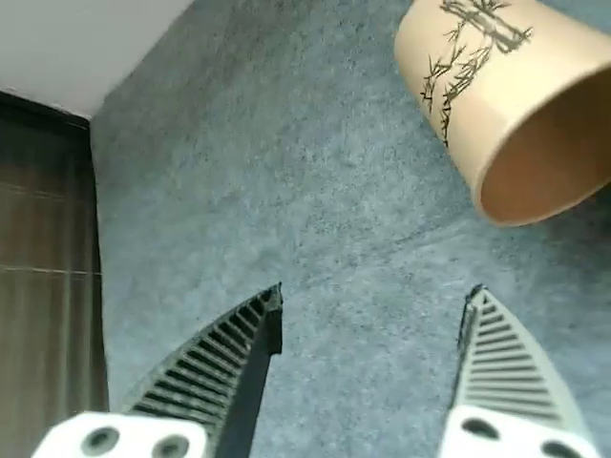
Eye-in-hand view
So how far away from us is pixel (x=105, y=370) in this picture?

Approx. 0.423 m

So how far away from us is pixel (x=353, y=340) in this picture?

Approx. 0.240 m

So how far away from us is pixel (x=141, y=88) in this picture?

Approx. 0.442 m

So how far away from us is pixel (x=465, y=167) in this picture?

Approx. 0.151 m

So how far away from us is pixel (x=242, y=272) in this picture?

Approx. 0.308 m

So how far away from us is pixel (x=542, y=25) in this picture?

Approx. 0.137 m

